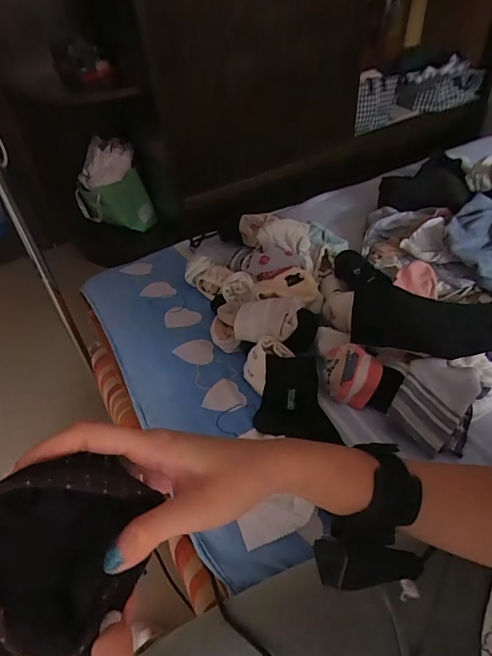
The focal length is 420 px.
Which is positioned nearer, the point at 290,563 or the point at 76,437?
the point at 76,437

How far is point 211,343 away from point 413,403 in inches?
12.09

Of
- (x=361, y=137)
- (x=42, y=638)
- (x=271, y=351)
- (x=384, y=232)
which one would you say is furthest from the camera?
(x=361, y=137)

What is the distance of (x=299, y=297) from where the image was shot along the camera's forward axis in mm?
626

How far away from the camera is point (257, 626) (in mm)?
369

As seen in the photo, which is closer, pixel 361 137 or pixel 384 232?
pixel 384 232

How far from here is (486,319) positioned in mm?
589

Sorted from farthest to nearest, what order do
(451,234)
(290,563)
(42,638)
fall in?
(451,234)
(290,563)
(42,638)

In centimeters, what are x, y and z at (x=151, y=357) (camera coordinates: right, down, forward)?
(-15.0, 4.6, 65.9)

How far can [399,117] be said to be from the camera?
2.171 m

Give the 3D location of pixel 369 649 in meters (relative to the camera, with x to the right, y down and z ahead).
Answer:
(0.096, 0.252, 0.327)

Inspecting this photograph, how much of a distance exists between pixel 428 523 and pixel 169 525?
7.72 inches

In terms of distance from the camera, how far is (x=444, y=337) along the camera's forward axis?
23.05 inches

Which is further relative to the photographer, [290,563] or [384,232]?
[384,232]

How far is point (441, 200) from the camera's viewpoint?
0.960m

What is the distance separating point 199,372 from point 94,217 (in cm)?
143.3

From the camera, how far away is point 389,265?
0.689m

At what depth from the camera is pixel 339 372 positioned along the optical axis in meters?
0.552

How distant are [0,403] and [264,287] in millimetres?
1217

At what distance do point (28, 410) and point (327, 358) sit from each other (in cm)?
124.6

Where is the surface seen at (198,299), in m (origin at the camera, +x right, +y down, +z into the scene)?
(-0.088, -0.052, 0.766)

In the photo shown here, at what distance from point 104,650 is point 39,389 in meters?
1.425

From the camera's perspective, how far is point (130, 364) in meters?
0.657
